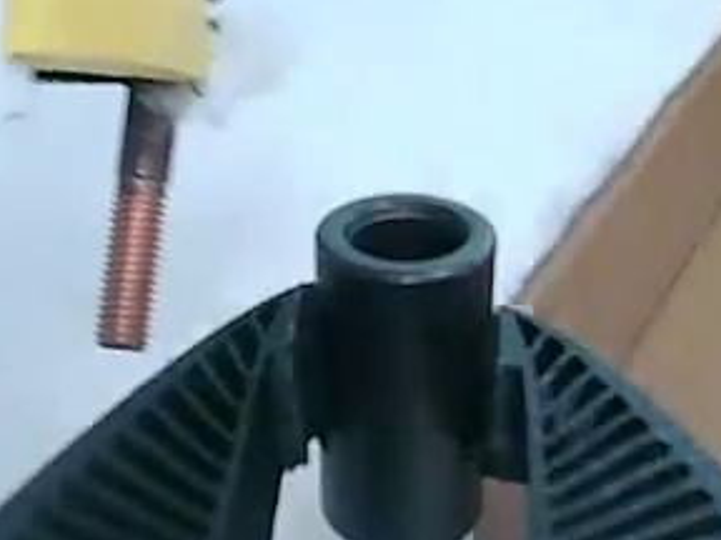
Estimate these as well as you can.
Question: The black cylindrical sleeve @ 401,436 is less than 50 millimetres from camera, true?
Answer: no

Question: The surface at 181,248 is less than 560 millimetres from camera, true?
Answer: yes

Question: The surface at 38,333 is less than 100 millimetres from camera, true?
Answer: no

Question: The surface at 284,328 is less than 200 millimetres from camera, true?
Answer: yes

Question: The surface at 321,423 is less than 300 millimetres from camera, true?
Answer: yes

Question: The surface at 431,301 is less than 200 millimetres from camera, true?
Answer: yes

